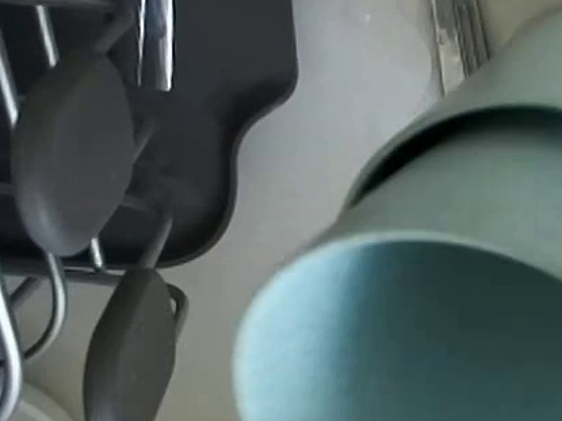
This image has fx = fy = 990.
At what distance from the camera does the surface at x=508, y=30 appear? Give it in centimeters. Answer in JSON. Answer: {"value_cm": 31.1}
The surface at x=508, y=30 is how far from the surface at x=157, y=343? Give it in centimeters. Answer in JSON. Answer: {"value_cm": 14.3}
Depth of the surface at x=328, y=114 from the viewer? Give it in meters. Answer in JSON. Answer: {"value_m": 0.343}
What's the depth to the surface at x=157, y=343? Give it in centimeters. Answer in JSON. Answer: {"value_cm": 28.2}
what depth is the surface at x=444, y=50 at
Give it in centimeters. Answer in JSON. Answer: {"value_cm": 32.0}
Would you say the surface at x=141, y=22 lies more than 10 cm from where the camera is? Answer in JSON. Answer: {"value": true}
